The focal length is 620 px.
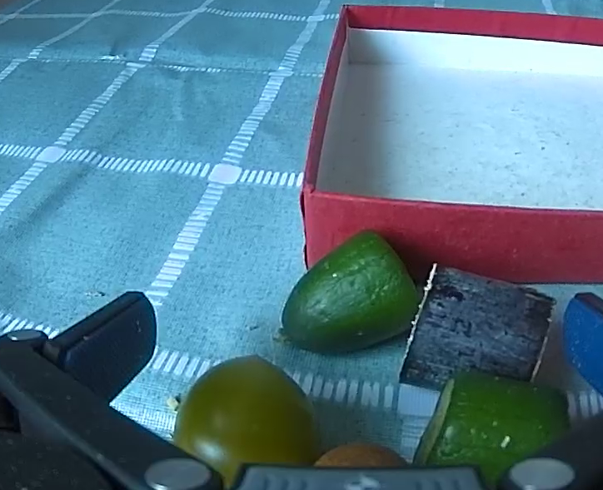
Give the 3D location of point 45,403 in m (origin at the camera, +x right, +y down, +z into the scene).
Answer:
(-0.036, 0.023, 0.080)

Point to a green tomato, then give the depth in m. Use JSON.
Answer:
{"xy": [246, 411], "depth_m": 0.132}

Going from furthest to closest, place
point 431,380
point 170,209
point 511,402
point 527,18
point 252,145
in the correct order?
1. point 527,18
2. point 252,145
3. point 170,209
4. point 431,380
5. point 511,402

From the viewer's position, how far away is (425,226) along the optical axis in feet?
0.60

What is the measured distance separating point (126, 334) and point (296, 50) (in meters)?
0.28

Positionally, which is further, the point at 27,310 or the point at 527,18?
the point at 527,18

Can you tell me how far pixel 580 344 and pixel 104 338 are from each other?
0.10 meters

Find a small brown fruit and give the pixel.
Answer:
[359, 454]

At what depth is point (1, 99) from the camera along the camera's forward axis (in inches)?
12.91

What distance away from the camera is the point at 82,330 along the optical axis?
113 mm

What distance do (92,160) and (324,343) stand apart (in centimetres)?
15.6

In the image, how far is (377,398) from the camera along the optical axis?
17.1 cm

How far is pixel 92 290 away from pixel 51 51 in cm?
24.8

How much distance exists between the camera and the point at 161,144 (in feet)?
0.94

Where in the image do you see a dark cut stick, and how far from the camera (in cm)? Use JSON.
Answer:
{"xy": [480, 336], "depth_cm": 15.0}

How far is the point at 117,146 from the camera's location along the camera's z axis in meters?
0.28

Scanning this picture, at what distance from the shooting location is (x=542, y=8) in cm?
43.8

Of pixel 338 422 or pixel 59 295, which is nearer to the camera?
pixel 338 422

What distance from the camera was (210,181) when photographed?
0.26 m

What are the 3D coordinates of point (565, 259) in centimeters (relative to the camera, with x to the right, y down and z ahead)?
(8.4, 0.6, 18.7)
